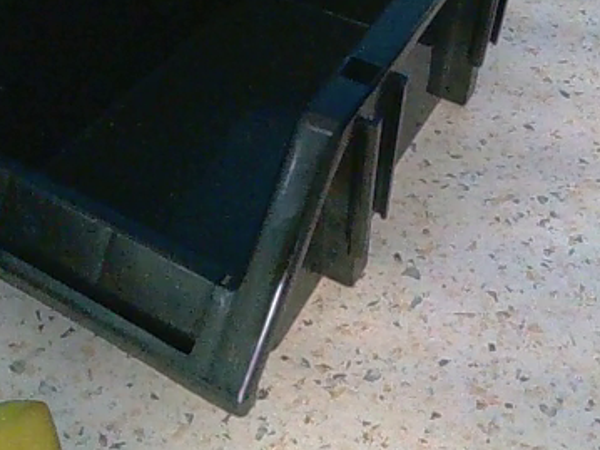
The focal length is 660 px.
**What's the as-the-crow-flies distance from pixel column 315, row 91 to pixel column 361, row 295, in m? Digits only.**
0.087

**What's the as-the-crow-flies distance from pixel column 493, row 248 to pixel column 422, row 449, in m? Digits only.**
0.068

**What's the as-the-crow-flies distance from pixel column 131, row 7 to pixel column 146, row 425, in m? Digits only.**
0.136

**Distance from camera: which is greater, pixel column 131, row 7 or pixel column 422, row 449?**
pixel column 131, row 7

